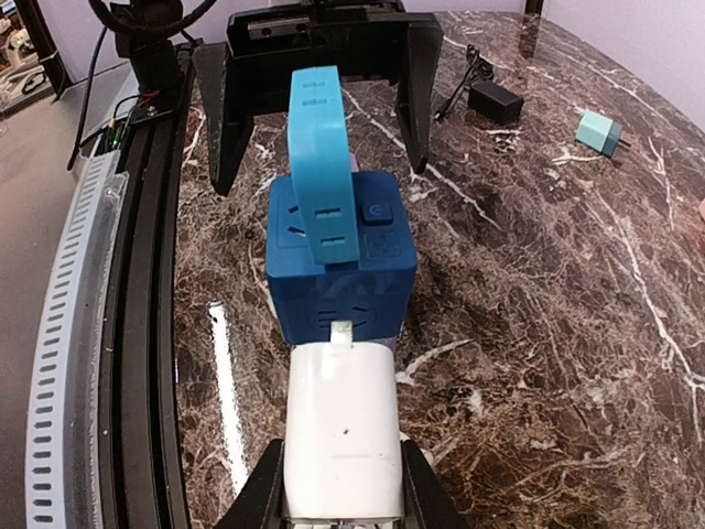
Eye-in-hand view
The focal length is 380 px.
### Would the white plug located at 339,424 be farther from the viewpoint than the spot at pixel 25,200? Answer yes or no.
no

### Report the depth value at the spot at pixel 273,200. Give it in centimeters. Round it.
Roughly 16 centimeters from the viewpoint.

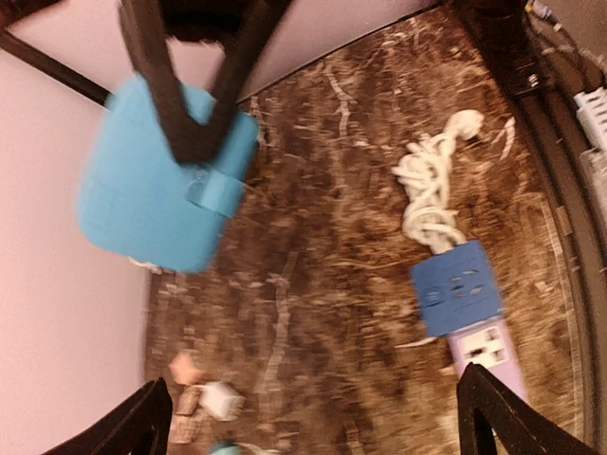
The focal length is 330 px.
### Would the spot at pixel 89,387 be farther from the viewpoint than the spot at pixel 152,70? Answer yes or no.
yes

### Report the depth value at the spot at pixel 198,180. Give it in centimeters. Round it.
Roughly 11 centimeters from the viewpoint.

